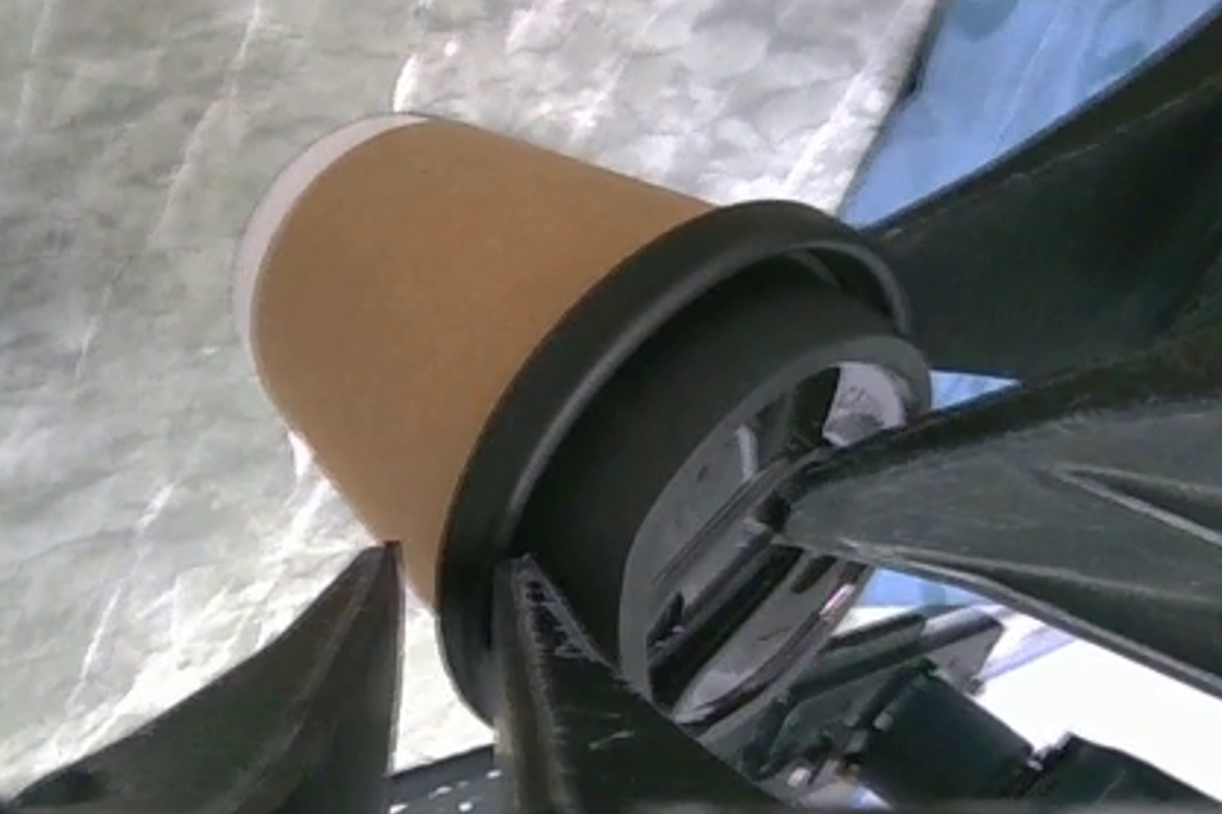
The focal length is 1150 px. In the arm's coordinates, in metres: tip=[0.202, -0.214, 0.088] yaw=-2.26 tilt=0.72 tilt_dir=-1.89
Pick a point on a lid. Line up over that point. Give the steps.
Lid: at (568, 389)
Going straight down, the gripper lands at: (372, 510)
Offset right in the picture: about 0.013 m
Offset up in the picture: about 0.027 m
Picture right, in the arm's axes = (cos(yaw), sin(yaw)) = (cos(-2.26), sin(-2.26)) = (-0.636, -0.772)
Picture up, in the arm's axes = (-sin(yaw), cos(yaw)) = (0.772, -0.636)
Move = offset right * picture right + offset up * picture up = 0.013 * (-0.636, -0.772) + 0.027 * (0.772, -0.636) = (0.013, -0.027) m
Goal = tip + move = (0.202, -0.214) + (0.013, -0.027) = (0.215, -0.241) m
Distance to move = sqrt(0.013^2 + (-0.027)^2) = 0.030 m
Lined up to begin with (within 0.02 m)? 0.030 >= 0.02, so no
